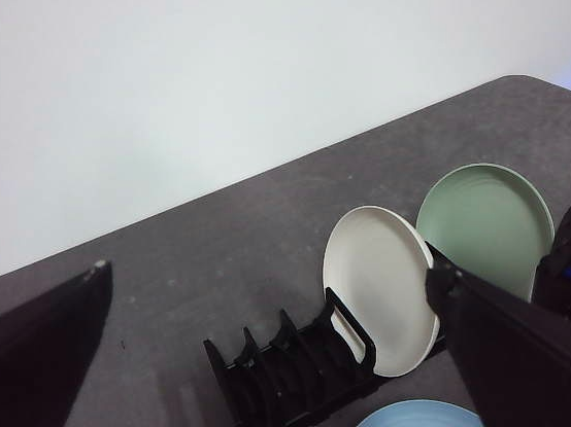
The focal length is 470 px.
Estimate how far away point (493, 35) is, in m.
1.07
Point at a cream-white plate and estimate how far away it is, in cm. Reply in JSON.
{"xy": [378, 259], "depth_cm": 58.5}
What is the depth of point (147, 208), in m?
0.92
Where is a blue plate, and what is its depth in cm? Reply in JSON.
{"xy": [414, 412], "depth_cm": 52.7}
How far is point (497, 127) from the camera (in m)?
0.98
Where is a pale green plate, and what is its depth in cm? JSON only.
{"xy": [483, 215], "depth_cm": 62.7}
